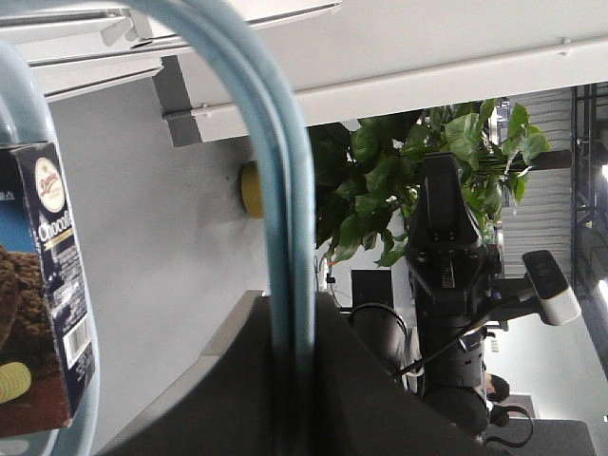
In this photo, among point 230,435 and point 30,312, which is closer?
point 230,435

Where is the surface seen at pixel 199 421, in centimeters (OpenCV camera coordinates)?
(-1.3, 2.9, 6.5)

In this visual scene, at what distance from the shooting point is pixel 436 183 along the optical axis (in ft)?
1.20

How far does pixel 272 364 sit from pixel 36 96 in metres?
0.19

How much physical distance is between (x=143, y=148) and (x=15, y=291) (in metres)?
1.36

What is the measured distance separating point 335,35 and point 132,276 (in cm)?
90.1

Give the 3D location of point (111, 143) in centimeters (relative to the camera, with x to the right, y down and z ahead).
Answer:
(-52.7, -19.4, 136.3)

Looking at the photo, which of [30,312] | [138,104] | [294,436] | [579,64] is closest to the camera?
[294,436]

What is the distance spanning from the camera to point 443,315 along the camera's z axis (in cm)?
38.0

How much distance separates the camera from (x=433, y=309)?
1.248ft

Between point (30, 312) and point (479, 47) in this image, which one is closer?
point (30, 312)

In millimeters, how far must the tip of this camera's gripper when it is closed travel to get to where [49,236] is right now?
135

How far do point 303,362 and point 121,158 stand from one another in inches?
55.29

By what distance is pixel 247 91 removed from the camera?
0.282ft

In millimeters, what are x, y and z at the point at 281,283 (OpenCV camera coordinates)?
(-2, 14, 92)

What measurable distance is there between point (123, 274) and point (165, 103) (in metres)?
0.60

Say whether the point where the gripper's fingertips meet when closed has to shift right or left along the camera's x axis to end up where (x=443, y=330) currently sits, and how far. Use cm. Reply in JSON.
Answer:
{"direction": "right", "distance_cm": 12.4}

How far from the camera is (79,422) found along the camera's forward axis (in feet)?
0.71

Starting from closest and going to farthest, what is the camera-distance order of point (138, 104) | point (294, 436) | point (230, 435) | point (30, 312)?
point (230, 435) < point (294, 436) < point (30, 312) < point (138, 104)

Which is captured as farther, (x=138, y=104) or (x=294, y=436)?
(x=138, y=104)

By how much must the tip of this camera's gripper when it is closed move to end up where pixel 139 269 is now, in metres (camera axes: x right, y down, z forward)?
(-0.452, 0.143, 1.259)

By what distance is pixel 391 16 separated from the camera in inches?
49.96

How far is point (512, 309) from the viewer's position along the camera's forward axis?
1.195 ft

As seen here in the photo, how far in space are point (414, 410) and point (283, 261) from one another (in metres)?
0.04

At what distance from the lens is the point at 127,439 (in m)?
0.06

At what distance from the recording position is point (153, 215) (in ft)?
4.84

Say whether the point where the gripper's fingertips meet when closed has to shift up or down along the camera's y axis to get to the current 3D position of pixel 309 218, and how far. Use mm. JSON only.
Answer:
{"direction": "up", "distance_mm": 29}
